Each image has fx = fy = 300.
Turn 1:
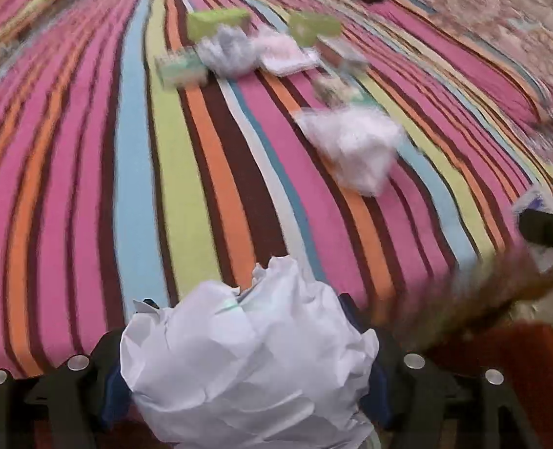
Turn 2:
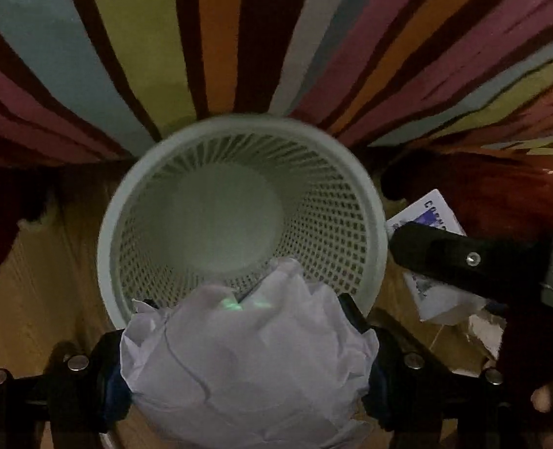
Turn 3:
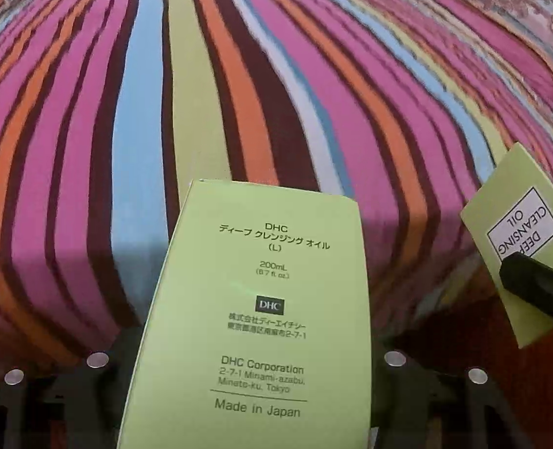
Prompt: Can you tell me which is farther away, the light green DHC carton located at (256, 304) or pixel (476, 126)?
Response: I think pixel (476, 126).

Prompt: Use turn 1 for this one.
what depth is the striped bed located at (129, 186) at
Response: 8.3 inches, roughly.

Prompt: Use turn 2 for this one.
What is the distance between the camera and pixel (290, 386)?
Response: Maybe 2.7 inches.

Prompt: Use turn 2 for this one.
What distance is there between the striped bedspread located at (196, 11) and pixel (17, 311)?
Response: roughly 21.0 inches

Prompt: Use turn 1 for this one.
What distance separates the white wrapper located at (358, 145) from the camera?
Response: It's roughly 8.2 inches from the lens.

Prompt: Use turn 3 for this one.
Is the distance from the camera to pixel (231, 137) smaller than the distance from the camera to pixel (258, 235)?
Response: nope

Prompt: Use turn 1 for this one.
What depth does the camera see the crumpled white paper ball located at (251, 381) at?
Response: It's roughly 2.5 inches from the lens.

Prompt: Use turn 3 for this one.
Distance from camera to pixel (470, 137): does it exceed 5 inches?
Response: yep

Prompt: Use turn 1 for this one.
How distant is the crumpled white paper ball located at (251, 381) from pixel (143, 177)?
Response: Just about 7.8 inches.

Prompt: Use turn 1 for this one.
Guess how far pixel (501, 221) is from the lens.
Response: Estimated at 10.6 inches.

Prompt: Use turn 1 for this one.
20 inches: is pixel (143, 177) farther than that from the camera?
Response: nope

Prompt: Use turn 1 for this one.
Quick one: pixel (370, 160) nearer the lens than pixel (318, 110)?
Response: yep

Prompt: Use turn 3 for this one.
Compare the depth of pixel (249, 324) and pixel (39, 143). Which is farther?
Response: The farther one is pixel (39, 143).

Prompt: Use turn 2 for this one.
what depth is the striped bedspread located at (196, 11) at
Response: About 3.9 inches.

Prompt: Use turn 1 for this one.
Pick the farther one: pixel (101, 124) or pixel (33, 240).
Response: Pixel (101, 124) is deeper.

